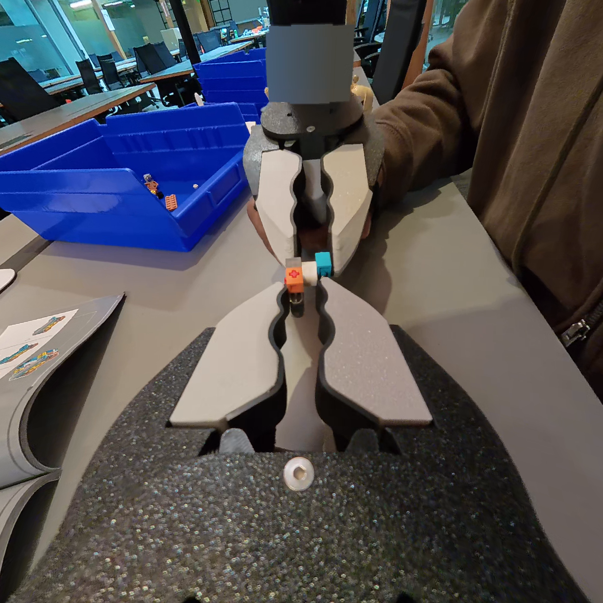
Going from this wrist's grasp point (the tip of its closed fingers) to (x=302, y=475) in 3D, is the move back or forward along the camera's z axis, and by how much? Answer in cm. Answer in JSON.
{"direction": "back", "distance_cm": 9.2}

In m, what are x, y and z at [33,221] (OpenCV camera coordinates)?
(-0.366, -0.109, 0.345)

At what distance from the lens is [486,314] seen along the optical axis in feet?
0.633

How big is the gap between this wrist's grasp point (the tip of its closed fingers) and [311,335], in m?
0.071

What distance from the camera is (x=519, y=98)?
20.9 centimetres

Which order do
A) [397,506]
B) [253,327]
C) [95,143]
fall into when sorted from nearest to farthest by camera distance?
[397,506] < [253,327] < [95,143]

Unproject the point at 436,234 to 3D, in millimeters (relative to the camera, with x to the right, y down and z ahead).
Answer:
(140, -70, 263)

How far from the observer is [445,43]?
29.7 cm

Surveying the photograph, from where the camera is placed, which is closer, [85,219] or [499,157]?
[499,157]

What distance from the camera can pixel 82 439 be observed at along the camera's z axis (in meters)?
0.175

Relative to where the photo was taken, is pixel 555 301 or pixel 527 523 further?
pixel 555 301

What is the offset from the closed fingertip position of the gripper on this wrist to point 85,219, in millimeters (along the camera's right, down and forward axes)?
(-260, -90, 162)

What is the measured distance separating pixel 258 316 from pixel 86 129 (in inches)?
21.29

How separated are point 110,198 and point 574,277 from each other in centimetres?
39.6

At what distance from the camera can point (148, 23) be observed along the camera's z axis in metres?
4.960

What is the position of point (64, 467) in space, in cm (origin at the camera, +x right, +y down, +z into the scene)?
(-15.4, 10.8, 16.4)

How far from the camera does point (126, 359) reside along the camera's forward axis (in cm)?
21.4

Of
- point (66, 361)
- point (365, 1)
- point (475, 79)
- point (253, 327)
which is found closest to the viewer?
point (253, 327)

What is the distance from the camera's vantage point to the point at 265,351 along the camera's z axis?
3.28 inches

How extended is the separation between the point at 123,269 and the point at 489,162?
0.412m

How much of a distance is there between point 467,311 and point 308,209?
0.149m

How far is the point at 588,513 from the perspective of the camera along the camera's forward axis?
0.385ft

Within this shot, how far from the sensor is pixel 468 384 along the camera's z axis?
16.2 cm

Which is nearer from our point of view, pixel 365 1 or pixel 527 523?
pixel 527 523

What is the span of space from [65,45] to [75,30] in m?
0.344

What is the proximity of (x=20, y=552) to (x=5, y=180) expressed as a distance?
355 millimetres

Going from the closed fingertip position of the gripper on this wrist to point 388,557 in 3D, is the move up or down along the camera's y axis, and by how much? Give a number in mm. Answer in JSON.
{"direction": "down", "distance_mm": 50}
